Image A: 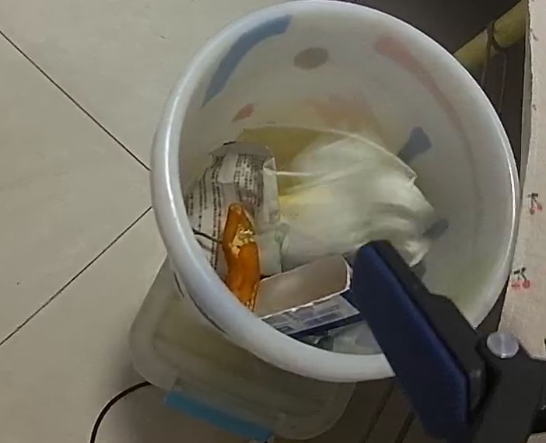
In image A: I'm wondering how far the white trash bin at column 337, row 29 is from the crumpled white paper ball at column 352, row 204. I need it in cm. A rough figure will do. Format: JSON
{"result_cm": 10}
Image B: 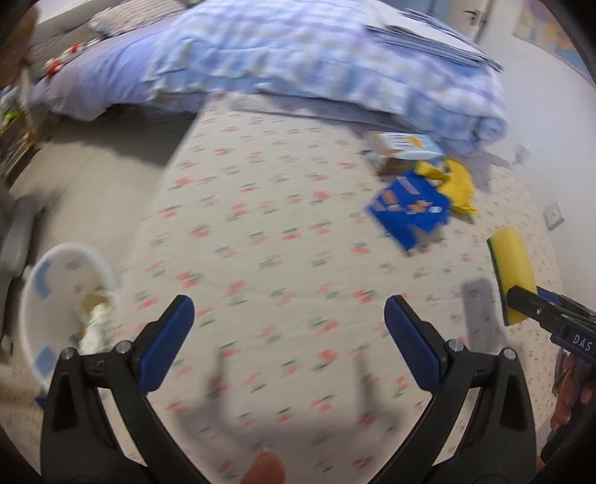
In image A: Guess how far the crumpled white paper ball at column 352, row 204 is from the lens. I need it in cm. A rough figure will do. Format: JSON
{"result_cm": 28}
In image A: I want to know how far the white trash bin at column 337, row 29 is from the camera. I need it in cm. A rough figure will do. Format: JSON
{"result_cm": 25}
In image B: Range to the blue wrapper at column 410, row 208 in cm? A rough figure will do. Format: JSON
{"result_cm": 21}
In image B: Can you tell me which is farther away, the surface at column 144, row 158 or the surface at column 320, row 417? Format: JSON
{"result": "surface at column 144, row 158"}
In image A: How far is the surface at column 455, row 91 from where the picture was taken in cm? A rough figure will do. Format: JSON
{"result_cm": 25}
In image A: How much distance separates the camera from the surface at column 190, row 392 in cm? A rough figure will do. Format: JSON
{"result_cm": 34}
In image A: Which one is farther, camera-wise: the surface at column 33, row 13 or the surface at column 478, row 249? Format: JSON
{"result": "surface at column 33, row 13"}
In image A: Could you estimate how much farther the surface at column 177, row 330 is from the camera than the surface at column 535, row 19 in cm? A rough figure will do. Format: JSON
{"result_cm": 8}
